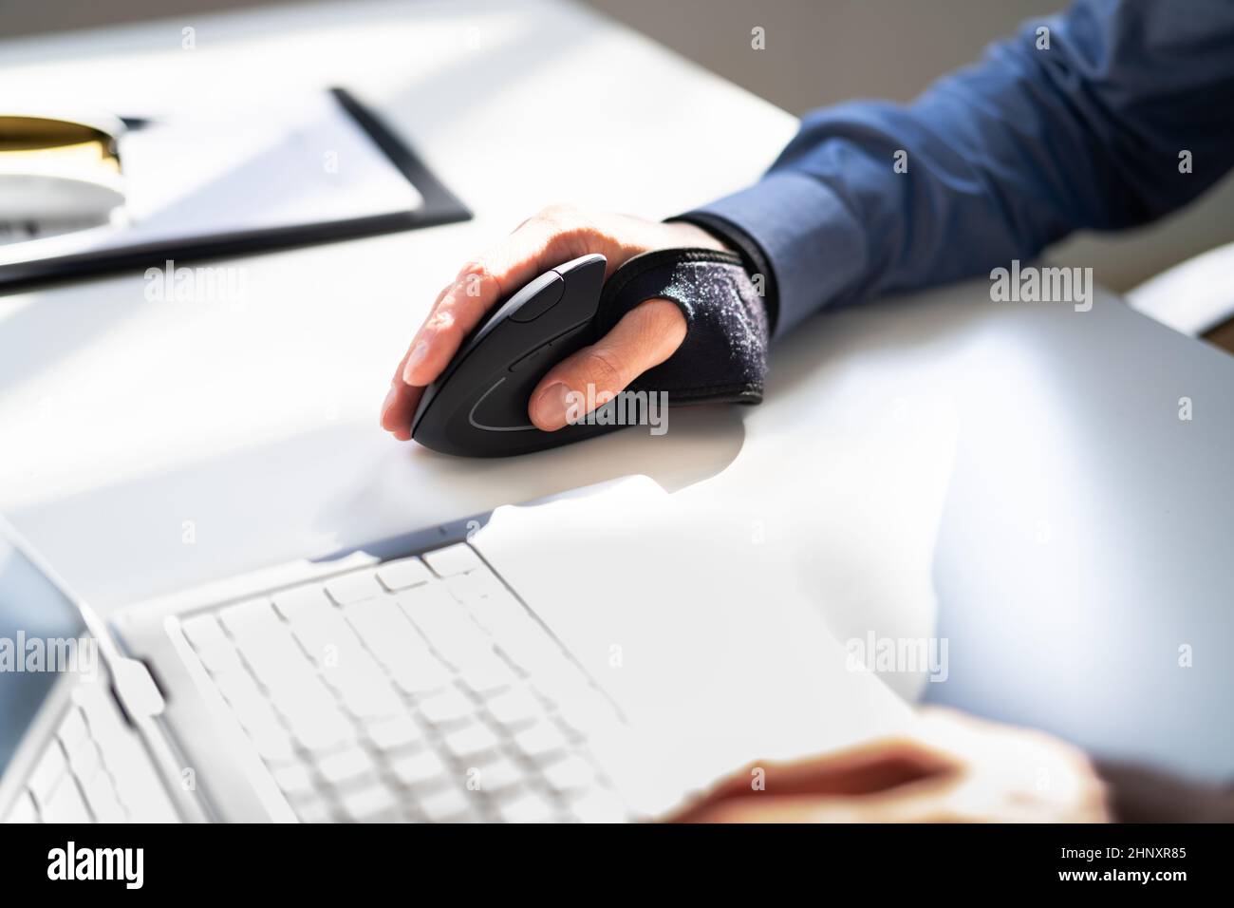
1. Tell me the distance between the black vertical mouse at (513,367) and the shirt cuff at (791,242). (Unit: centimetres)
17.5 centimetres or so.
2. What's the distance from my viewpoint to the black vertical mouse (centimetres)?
That's 65.6 centimetres.
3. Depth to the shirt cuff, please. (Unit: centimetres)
About 76.9 centimetres.
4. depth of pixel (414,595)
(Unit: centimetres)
I'd estimate 57.9 centimetres.
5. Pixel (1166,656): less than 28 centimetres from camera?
no
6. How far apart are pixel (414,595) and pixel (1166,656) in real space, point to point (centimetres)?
Roughly 25.4 centimetres in a straight line.
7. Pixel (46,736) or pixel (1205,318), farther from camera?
pixel (1205,318)
